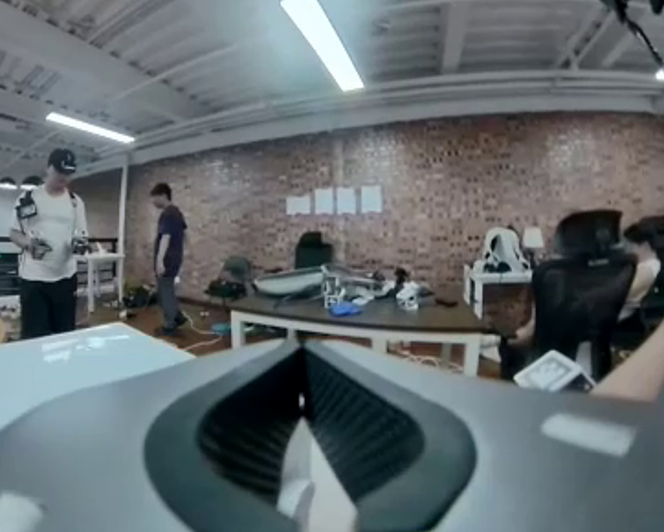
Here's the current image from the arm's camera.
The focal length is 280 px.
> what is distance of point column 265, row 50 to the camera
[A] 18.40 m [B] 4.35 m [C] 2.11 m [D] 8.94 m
[C]
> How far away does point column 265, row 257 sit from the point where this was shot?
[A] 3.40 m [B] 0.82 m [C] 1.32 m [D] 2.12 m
[A]
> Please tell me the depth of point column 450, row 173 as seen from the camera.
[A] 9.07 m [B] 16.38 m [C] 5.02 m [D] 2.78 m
[D]
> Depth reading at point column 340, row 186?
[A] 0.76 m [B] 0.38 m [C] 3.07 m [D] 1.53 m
[C]
